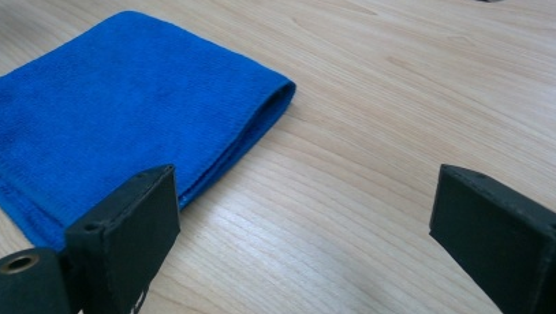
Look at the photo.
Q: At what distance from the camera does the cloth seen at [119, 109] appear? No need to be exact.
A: 18cm
